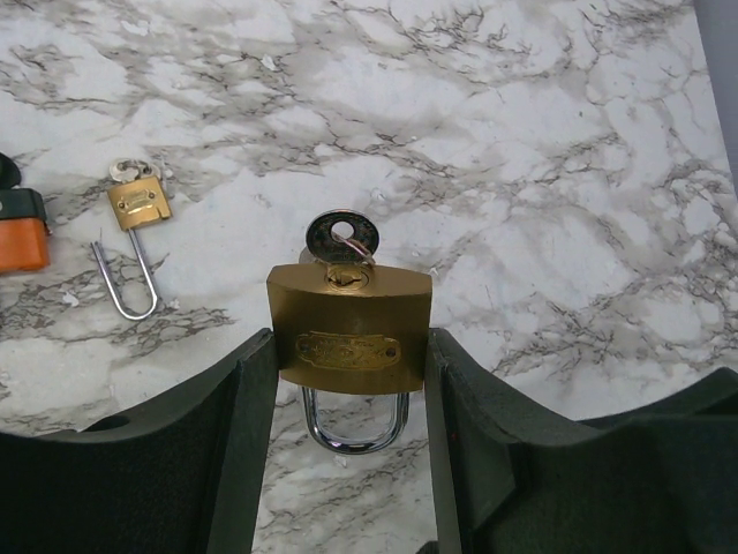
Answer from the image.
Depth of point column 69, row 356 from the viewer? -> About 10.0 inches
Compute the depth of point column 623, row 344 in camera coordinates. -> About 16.1 inches
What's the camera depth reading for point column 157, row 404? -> About 3.3 inches
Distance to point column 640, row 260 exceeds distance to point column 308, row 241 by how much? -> About 11.6 inches
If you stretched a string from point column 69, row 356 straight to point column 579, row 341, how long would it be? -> About 14.9 inches
